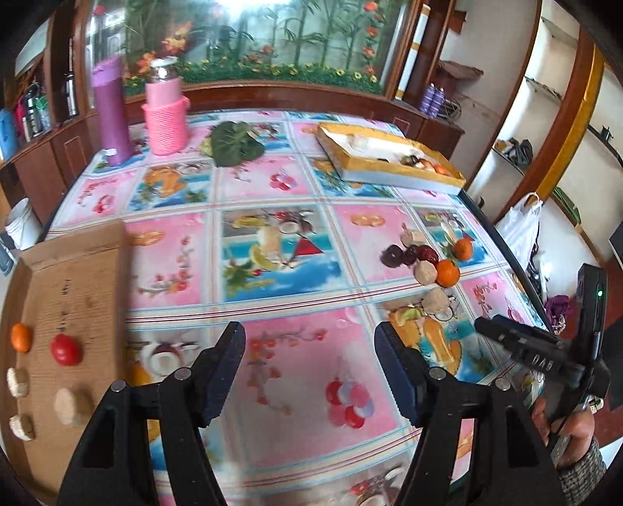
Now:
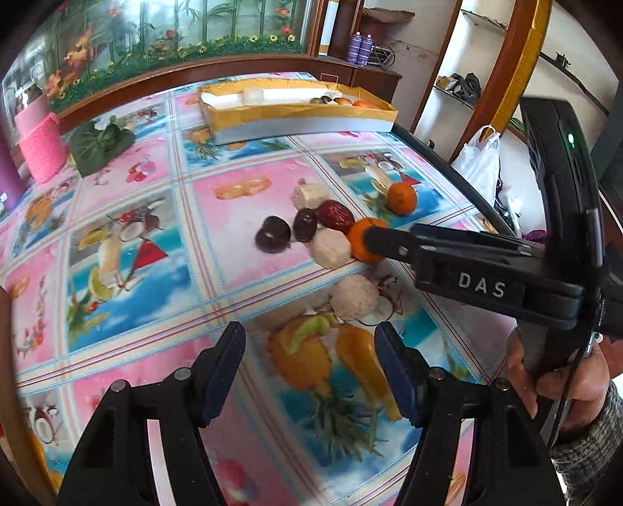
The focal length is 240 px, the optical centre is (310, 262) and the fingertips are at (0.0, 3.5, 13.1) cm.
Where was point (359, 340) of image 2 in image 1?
[435, 327]
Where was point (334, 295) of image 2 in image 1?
[423, 299]
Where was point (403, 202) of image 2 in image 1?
[464, 252]
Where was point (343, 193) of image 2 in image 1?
[427, 238]
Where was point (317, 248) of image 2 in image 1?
[420, 271]
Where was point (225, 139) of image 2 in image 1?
[349, 178]
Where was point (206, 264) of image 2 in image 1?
[351, 264]
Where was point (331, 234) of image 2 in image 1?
[428, 265]
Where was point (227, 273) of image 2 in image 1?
[365, 273]
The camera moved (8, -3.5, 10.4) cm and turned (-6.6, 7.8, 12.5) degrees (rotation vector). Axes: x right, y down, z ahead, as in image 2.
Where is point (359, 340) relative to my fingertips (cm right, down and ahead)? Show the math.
Same point in image 1: (435, 327)
Lens distortion: noticeable, but triangulation still works here
With the camera's turn undone = (435, 327) rotated by (6.6, -7.8, -12.5) degrees = (402, 273)
Shift in y = 273 - 340 = -67 px
Pixels from centre = 273 - 262 = 11 px
Depth = (focal length * move down - pixels from centre * move ahead) / shift = (240 * (-3.5) - 11 * 10.4) / (-67) = (-840 - 114.4) / (-67) = -954.4 / (-67) = 14.2 cm
Right of the camera ~ 3.1 cm
Down from the camera ~ 4.9 cm
From the fingertips = (right, down, depth) - fingertips = (3.1, 4.9, 14.2) - (0.0, 3.5, 13.1) = (3.1, 1.4, 1.1) cm
Would the fingertips close on that exact spot? maybe
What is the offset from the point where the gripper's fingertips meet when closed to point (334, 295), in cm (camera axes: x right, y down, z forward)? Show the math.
Same point in image 1: (423, 299)
Lens distortion: too large to triangulate
Depth by eye ~ 15.4 cm
Right of the camera = (x - centre x) * depth / focal length = (334 - 310) * 15.4 / 240 = 1.5 cm
Down from the camera = (y - centre y) * depth / focal length = (295 - 262) * 15.4 / 240 = 2.1 cm
From the fingertips = (right, down, depth) - fingertips = (1.5, 2.1, 15.4) - (0.0, 3.5, 13.1) = (1.5, -1.4, 2.3) cm
Would the fingertips close on that exact spot? no
